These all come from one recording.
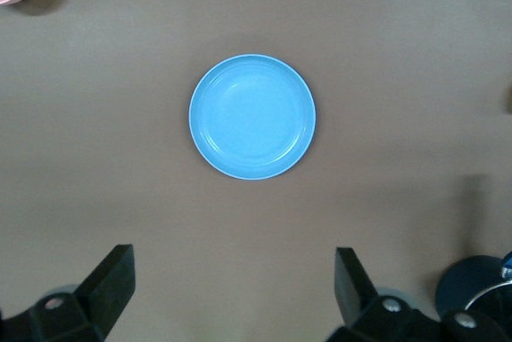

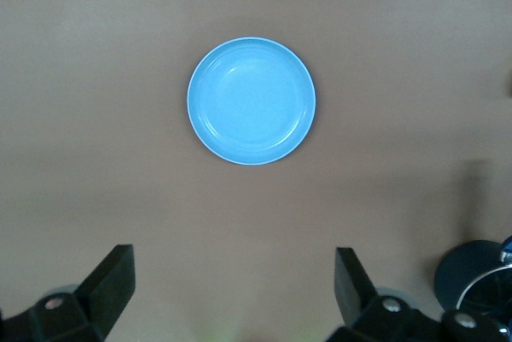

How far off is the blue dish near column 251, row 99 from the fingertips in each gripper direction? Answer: right by 0.0 centimetres, up by 6.4 centimetres, forward by 39.3 centimetres
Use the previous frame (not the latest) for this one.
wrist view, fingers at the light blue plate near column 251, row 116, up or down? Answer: up
